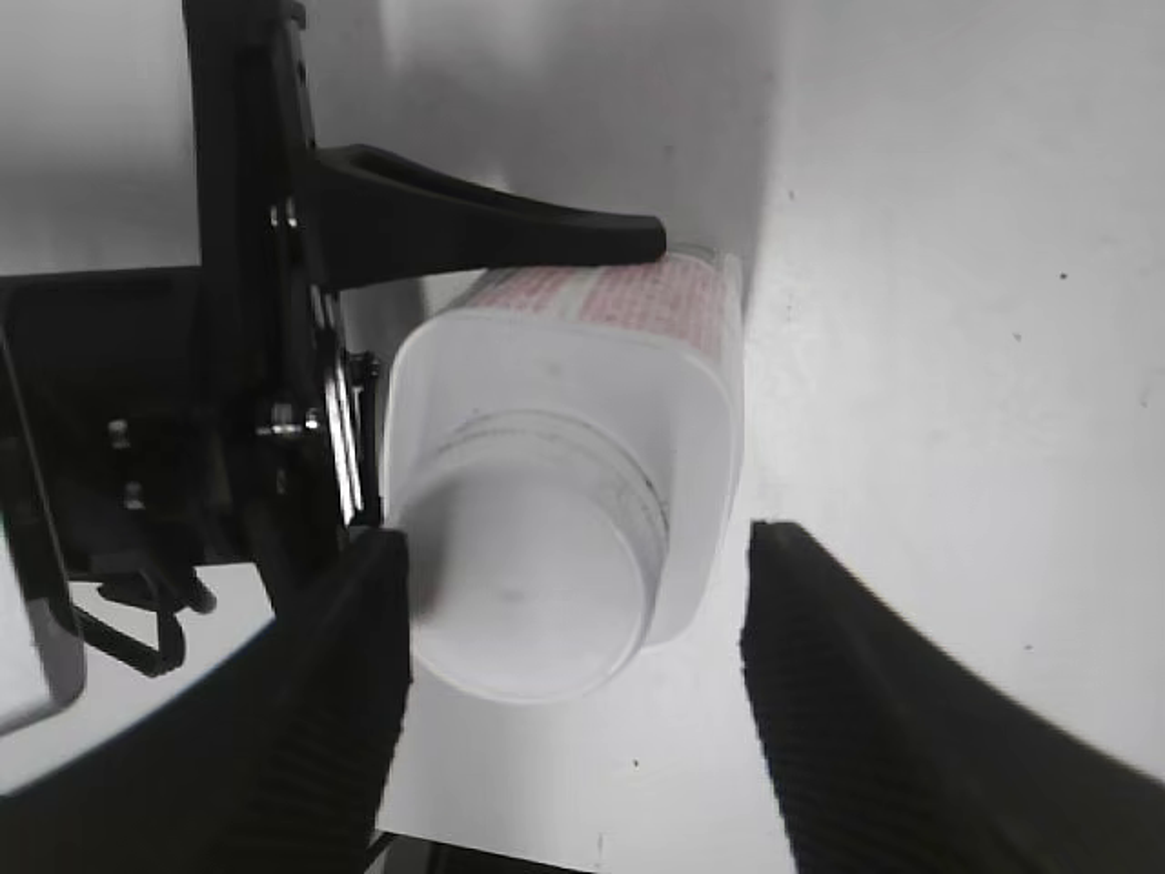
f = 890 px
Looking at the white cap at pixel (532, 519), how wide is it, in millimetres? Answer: around 34 millimetres
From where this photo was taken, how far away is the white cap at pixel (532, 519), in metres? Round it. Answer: around 0.11 metres
